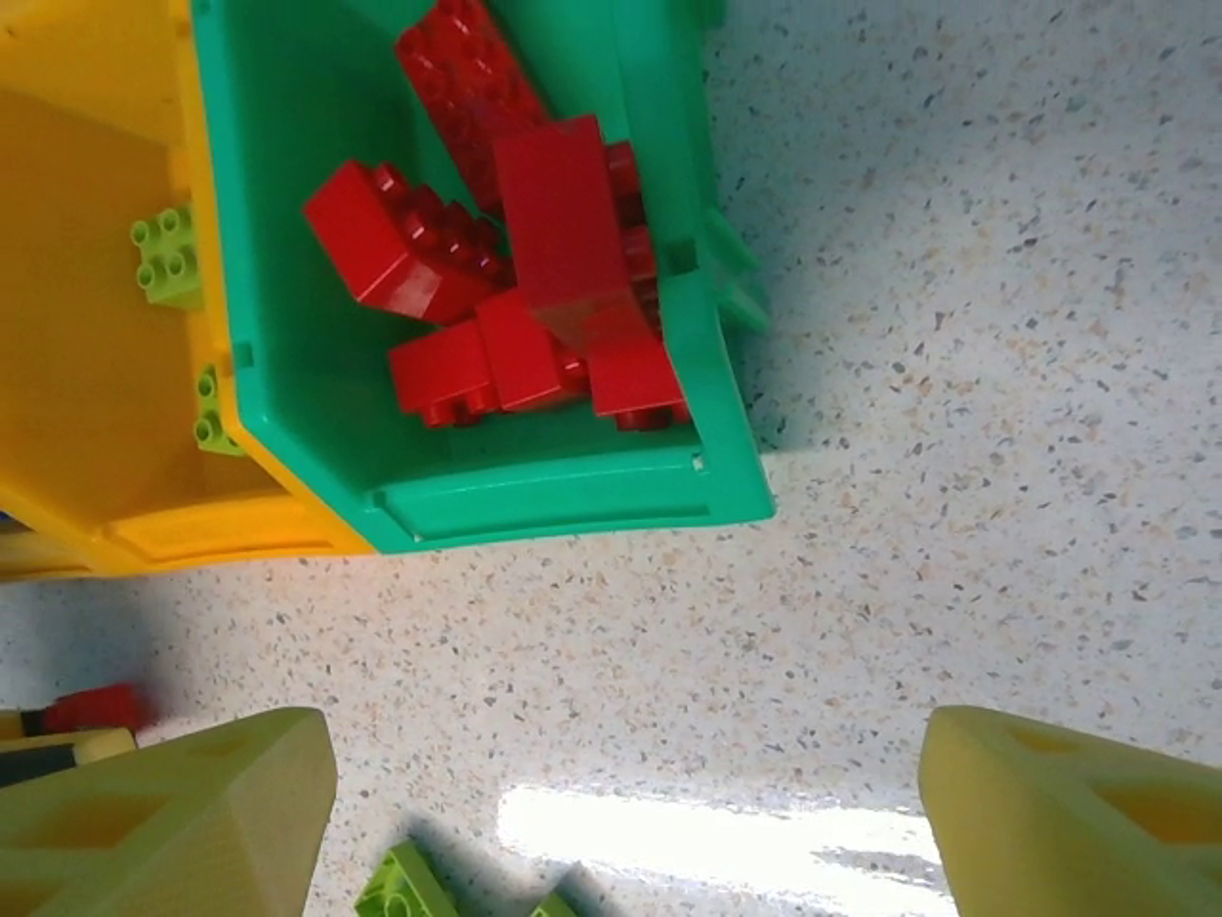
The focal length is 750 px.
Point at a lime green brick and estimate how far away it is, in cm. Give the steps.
Location: (167, 276)
Opposite edges: (159, 215), (171, 306)
Apparent span = √((171 − 159)² + (306 − 215)²) = 92 px
Real span ≈ 3.3 cm
Distance = focal length × real span / apparent span = 750 × 3.3 / 92 = 26.9 cm
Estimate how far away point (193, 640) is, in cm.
31.3
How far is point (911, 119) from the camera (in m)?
0.197
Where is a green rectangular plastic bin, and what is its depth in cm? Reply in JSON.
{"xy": [308, 90], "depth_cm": 20.6}
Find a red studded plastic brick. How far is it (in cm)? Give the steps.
Location: (478, 94)
Opposite edges: (436, 124), (525, 75)
Apparent span = √((525 − 436)² + (124 − 75)²) = 102 px
Real span ≈ 3.1 cm
Distance = focal length × real span / apparent span = 750 × 3.1 / 102 = 22.8 cm
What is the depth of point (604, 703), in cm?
23.9
